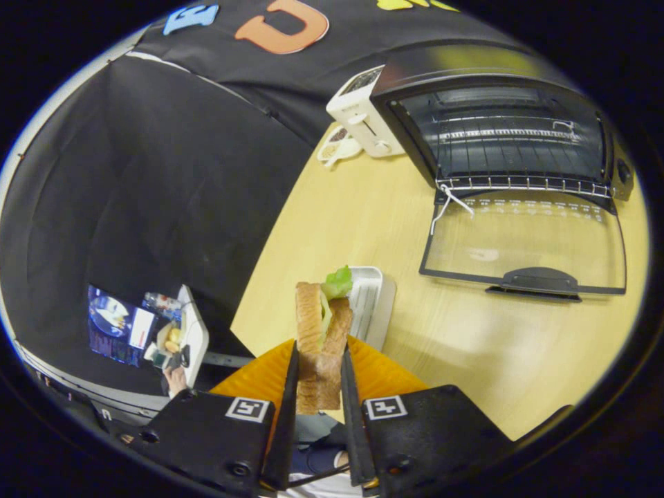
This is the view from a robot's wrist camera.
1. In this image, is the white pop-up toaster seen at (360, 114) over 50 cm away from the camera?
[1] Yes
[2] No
2
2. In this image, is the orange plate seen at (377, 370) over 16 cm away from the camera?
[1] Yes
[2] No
2
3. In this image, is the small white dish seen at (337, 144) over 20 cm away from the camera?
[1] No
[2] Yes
2
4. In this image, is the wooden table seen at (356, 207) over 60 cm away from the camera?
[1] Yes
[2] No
2
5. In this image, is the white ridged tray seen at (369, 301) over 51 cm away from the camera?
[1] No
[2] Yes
1
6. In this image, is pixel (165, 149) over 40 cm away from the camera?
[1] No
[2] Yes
2
